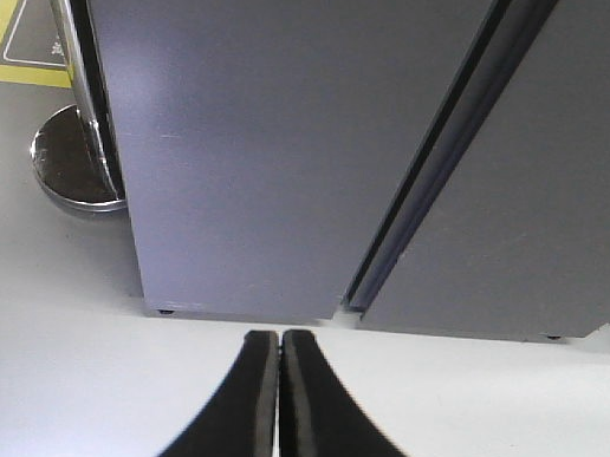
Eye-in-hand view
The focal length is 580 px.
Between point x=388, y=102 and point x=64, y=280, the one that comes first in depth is point x=388, y=102.
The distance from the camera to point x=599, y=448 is 97.1 centimeters.
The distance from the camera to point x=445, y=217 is 86.2 centimeters.
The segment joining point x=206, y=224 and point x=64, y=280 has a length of 47.2 centimeters.
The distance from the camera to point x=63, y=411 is 105.9 centimeters.
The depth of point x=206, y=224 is 89.3 centimeters.
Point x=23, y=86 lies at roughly 143.1 centimeters from the camera.
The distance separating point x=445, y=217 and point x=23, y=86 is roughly 112.1 centimeters.
